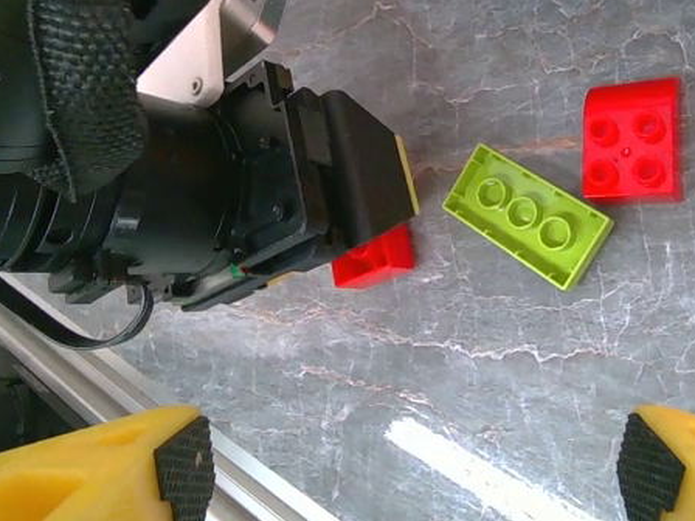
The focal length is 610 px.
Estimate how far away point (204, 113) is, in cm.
19.1
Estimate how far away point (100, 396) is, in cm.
38.9
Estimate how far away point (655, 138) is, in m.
0.207
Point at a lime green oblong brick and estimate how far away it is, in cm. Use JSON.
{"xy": [528, 217], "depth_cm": 24.1}
